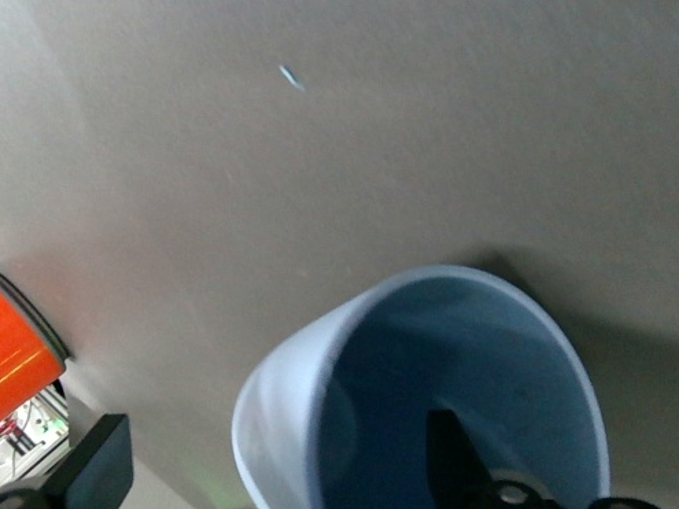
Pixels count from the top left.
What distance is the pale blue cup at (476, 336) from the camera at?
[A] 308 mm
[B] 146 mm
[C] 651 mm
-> [B] 146 mm
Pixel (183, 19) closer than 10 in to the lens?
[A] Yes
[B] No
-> [A] Yes
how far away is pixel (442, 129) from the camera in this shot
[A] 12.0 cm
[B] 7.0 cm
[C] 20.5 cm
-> [A] 12.0 cm
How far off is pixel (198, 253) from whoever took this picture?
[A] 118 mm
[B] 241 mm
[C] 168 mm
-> [B] 241 mm
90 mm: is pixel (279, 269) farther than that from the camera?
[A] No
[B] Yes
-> [B] Yes
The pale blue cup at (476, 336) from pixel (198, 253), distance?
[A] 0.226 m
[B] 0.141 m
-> [B] 0.141 m
